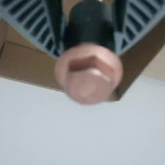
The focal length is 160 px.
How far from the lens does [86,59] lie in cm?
10.1

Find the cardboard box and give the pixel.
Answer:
[21, 63]

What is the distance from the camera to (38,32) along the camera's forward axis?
106mm

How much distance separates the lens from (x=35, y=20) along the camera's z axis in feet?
0.324

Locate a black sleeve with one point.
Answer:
(89, 20)

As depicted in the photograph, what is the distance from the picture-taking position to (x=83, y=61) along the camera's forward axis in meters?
0.102

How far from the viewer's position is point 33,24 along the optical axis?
0.324ft

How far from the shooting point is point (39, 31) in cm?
10.7

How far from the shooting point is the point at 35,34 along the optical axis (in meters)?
0.106
